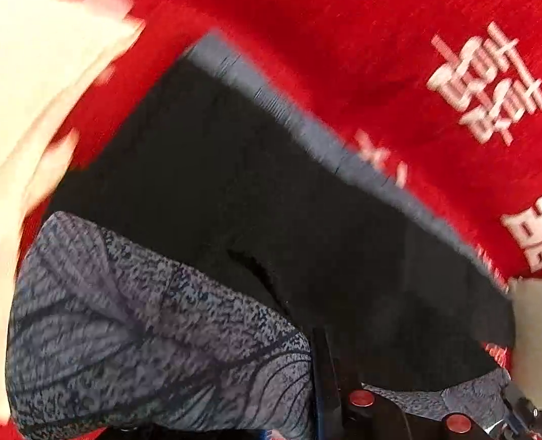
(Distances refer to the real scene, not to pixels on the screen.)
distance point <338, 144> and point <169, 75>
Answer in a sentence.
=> I'd say 7.9 inches.
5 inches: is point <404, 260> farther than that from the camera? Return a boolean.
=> true
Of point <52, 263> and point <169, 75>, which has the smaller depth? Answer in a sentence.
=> Point <52, 263> is closest.
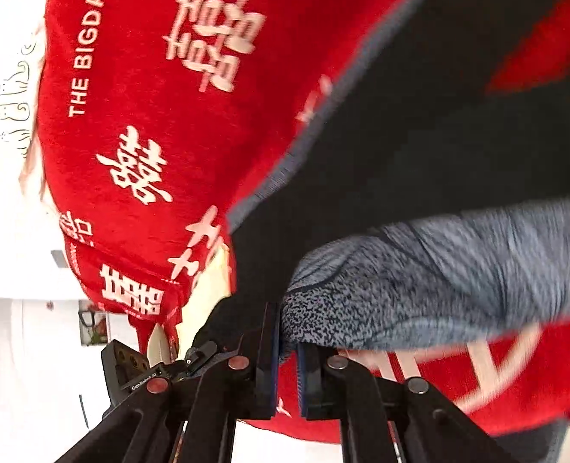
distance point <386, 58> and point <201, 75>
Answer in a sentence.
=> I'd say 11.0 inches.
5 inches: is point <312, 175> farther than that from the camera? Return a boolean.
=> true
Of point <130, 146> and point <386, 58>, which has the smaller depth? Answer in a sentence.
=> Point <386, 58> is closest.
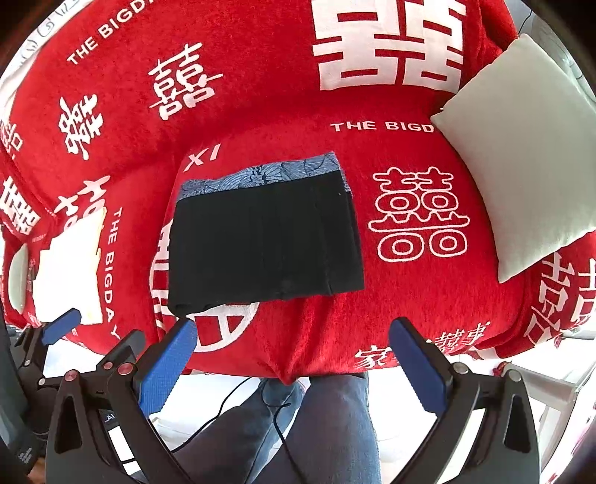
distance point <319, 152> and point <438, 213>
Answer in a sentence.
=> I'd say 10.1 inches.
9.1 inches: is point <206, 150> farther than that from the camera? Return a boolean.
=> true
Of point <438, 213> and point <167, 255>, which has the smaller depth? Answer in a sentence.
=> Point <438, 213> is closest.
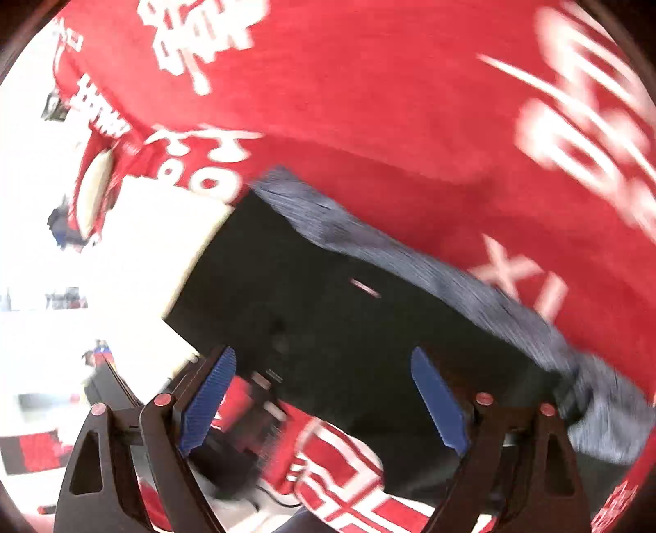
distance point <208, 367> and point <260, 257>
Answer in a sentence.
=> I'd say 9.2 inches.
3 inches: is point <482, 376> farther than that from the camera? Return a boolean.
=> true
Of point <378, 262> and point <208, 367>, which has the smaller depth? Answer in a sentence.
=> Point <208, 367> is closest.
